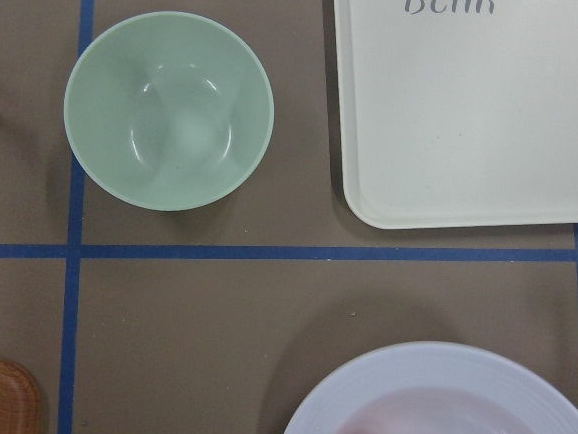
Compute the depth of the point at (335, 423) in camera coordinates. 12.5 inches.
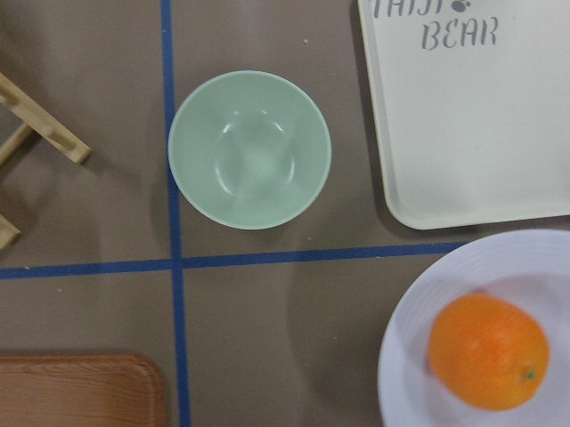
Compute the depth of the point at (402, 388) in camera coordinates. 13.2 inches.
